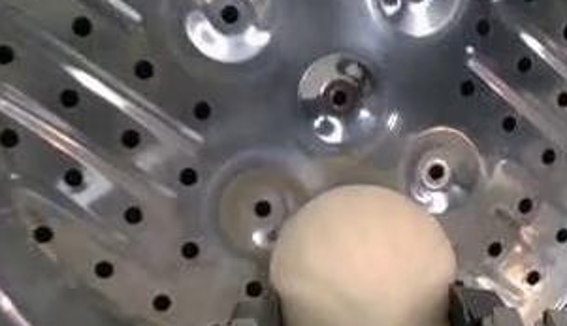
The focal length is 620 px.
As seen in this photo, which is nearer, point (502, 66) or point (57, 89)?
point (57, 89)

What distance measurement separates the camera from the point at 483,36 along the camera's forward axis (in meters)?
0.243

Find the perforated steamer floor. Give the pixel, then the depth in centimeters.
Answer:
[121,51], 22.2 centimeters

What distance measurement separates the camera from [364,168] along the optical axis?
244 millimetres

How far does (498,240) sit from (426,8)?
0.338 feet

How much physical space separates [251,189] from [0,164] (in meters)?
0.088

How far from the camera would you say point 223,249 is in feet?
0.793

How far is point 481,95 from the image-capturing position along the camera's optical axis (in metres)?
0.248

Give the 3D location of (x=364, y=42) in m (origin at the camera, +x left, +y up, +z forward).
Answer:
(-0.031, 0.046, 0.235)

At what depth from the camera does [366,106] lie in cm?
24.0

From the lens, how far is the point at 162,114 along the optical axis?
228 millimetres

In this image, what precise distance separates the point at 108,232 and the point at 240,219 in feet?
0.159

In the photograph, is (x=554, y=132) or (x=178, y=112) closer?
(x=178, y=112)

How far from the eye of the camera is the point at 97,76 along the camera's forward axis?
22.2 centimetres

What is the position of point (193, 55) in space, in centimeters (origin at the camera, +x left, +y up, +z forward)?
(3.2, 3.8, 22.6)

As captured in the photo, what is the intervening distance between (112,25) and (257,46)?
5.1 cm

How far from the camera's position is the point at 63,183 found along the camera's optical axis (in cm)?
22.8
